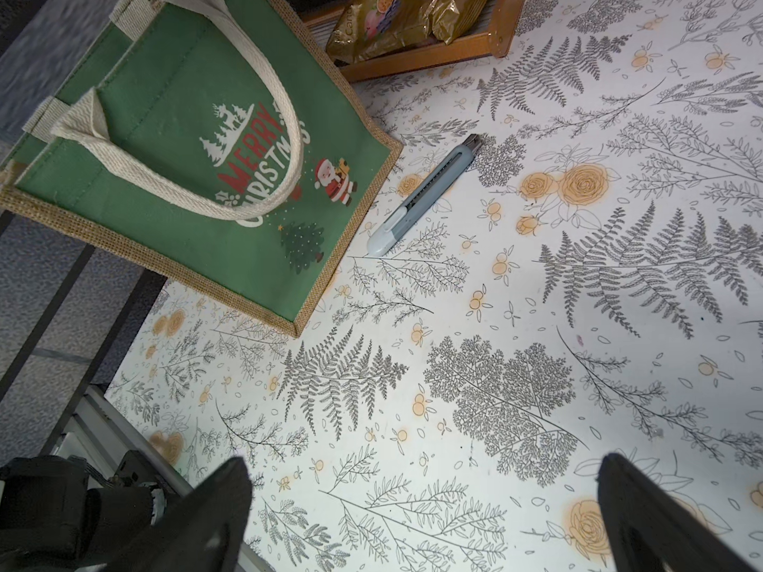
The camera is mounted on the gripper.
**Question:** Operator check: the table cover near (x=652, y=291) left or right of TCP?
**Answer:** right

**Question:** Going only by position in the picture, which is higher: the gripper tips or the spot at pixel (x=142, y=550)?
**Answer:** the gripper tips

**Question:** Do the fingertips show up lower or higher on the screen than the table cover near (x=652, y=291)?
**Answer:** lower

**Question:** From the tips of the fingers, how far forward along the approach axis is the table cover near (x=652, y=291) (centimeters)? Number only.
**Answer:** 16.0

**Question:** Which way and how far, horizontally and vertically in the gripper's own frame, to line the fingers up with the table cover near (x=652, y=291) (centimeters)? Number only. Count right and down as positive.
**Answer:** [16.4, 3.6]

